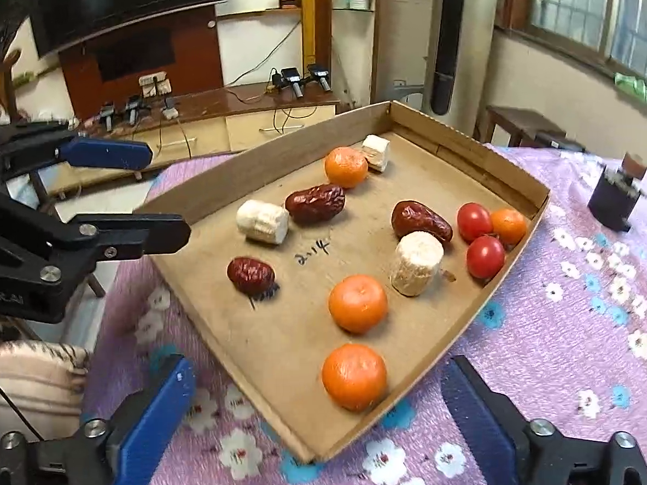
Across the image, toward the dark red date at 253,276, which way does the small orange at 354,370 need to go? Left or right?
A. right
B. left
B.
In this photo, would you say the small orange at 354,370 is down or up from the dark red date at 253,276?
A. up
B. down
B.
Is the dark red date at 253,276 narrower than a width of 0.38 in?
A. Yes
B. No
B.
